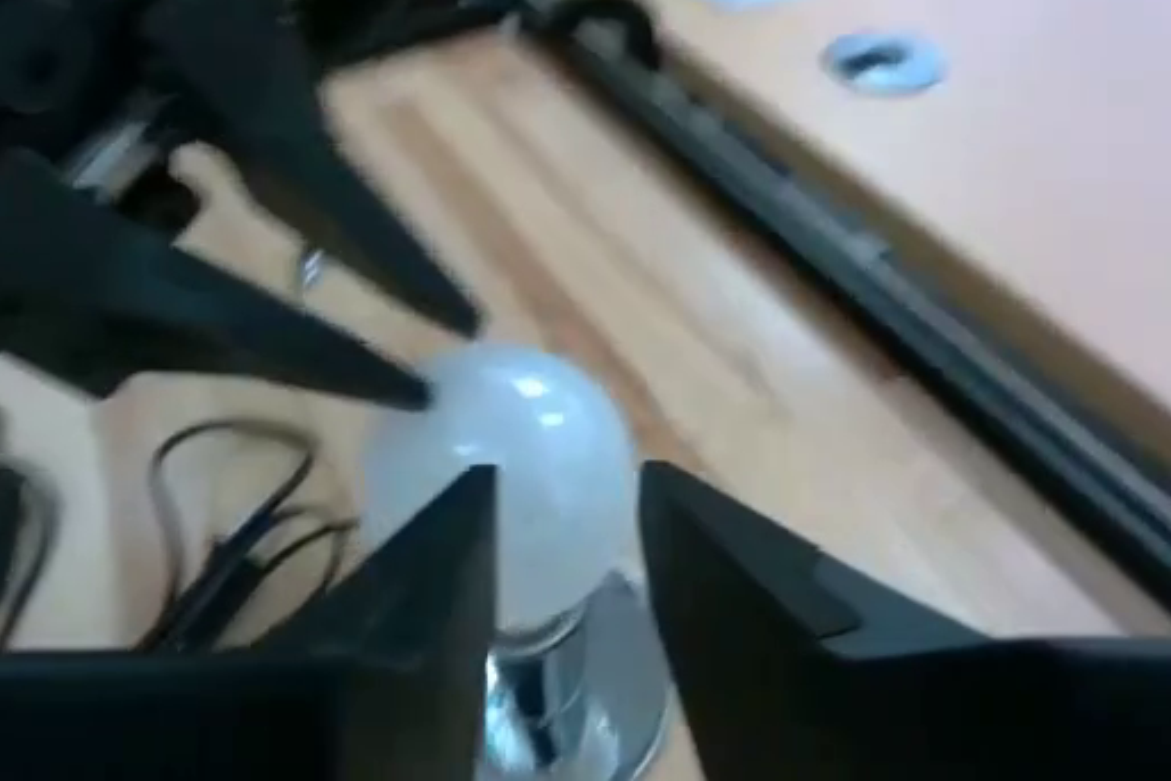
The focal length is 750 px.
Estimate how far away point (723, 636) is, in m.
0.077
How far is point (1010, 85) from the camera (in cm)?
46.7
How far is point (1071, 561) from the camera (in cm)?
27.3
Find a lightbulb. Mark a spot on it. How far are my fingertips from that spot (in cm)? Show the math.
Where the fingertips would meet: at (593, 494), depth ≈ 10.9 cm
Lightbulb: at (520, 415), depth ≈ 13.1 cm
Ahead = object depth - fingertip depth = 13.1 - 10.9 = 2.2 cm
Right of the fingertips ≈ -1.1 cm
Down from the fingertips ≈ -1.0 cm
Distance = √(ahead² + right² + down²) = √(2.2² + (-1.1)² + (-1.0)²) = 2.7 cm
